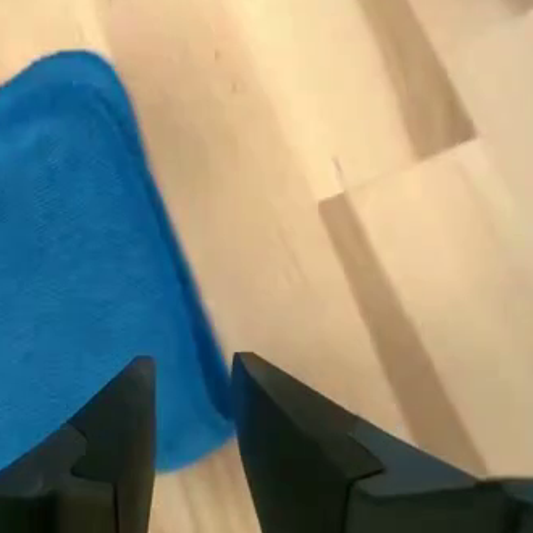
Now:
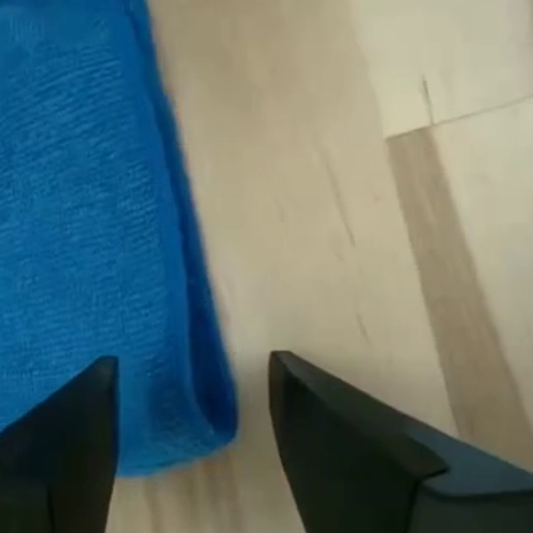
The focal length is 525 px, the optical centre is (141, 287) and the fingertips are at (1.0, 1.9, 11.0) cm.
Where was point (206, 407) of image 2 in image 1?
[218, 406]
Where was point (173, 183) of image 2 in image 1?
[168, 253]
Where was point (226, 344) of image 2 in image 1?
[224, 363]
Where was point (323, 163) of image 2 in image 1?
[276, 226]
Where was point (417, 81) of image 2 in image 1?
[330, 159]
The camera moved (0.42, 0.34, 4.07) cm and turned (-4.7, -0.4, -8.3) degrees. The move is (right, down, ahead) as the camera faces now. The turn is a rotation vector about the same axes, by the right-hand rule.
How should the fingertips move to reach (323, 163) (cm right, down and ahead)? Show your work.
In image 1: (276, 226)
Lens distortion: small
With the camera's turn undone = (276, 226) rotated by (4.7, 0.4, 8.3) degrees = (292, 203)
Parallax in y = 203 - 163 = 40 px
Pixels from centre = 203 - 287 = -84 px
Depth = (focal length × move down - pixels from centre × move ahead) / parallax = (525 × 0.34 - (-84) × 4.07) / 40 = (178.5 - (-341.88)) / 40 = 520.38 / 40 = 13.0 cm
Right of the camera = (x - centre x) × depth / focal length = (323 - 141) × 13.0 / 525 = 4.5 cm
Down from the camera = (y - centre y) × depth / focal length = (163 - 287) × 13.0 / 525 = -3.1 cm
From the fingertips = (right, down, depth) - fingertips = (4.5, -3.1, 13.0) - (1.0, 1.9, 11.0) = (3.5, -5.0, 2.0) cm
Would the fingertips close on that exact spot? no
